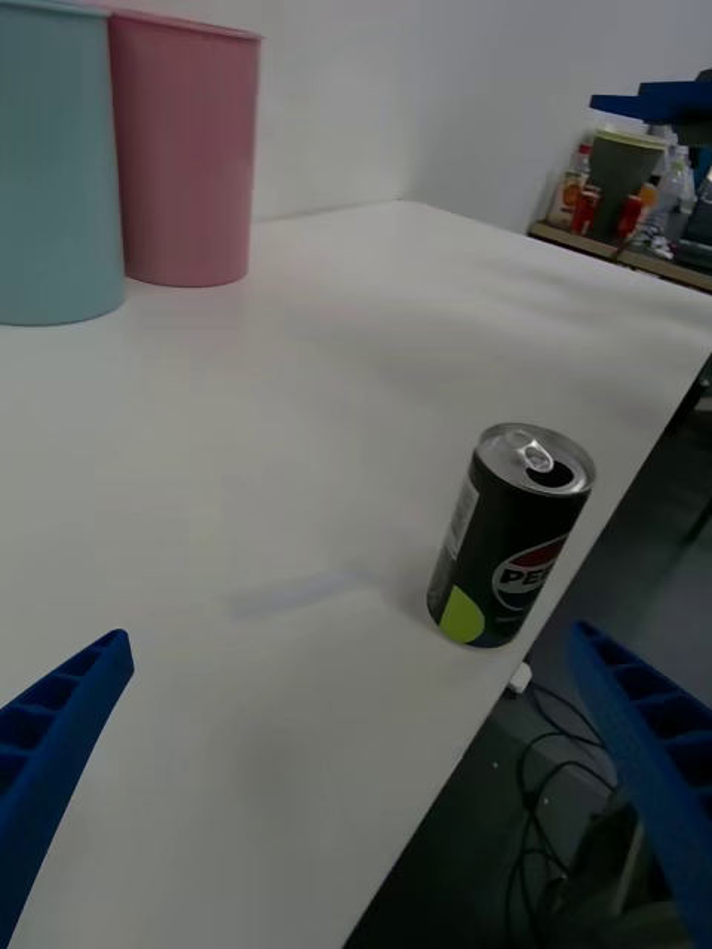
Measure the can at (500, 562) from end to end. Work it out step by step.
Actual size ~ 11.1 cm
Edge pixels: (472, 643), (547, 429)
Size in pixels = sqrt((547 - 472)**2 + (643 - 429)**2) = 227 px
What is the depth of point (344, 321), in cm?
60.4
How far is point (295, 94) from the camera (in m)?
0.783
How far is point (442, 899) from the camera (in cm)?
89.3
